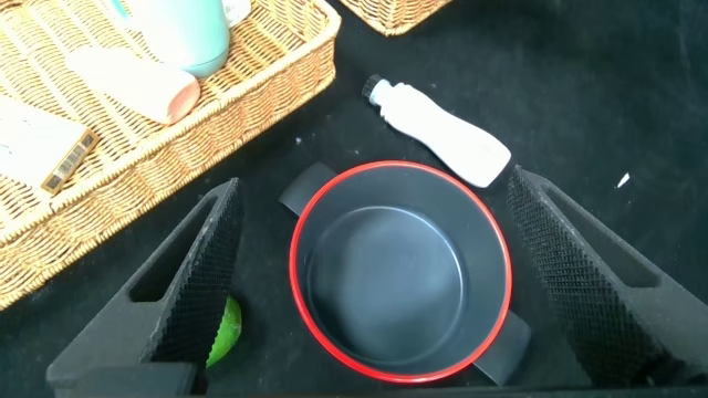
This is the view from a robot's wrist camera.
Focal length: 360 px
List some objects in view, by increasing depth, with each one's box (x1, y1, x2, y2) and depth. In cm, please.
- green ball: [206, 296, 241, 367], 23.5 cm
- white box: [0, 95, 97, 195], 28.8 cm
- black pot with red rim: [281, 161, 530, 385], 29.8 cm
- mint green bottle: [108, 0, 230, 78], 30.9 cm
- white plastic bottle: [363, 75, 511, 188], 31.4 cm
- wicker basket: [0, 0, 341, 308], 37.8 cm

